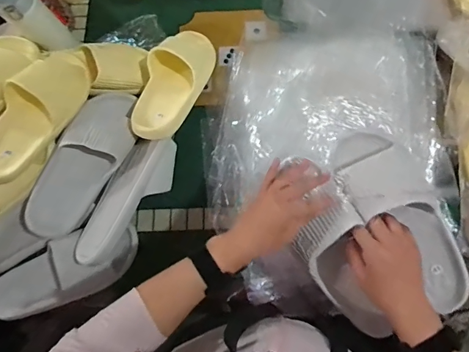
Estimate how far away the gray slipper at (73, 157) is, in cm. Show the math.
Opposite edges: (129, 94), (36, 235)
Physical size across the line of sight ~ 29.0 cm
Size in pixels = sqrt((129 - 36)**2 + (235 - 94)**2) = 169 px
Focal length ~ 390 px
Distance = focal length * physical size / size in pixels = 390 * 29.0 / 169 = 66.9 cm
